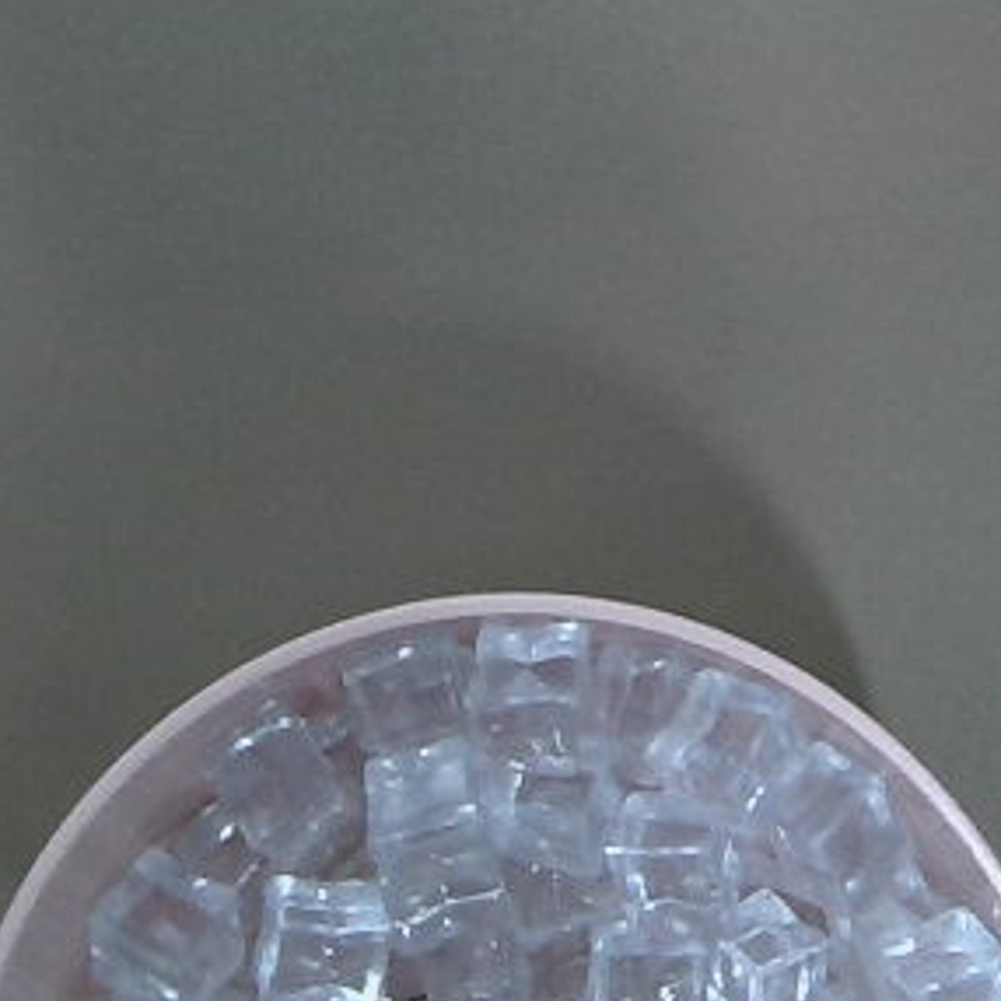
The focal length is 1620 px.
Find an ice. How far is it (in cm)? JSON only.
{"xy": [162, 925], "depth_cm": 31.9}
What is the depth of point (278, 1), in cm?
38.8
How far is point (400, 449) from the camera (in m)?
0.384
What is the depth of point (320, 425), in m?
0.384
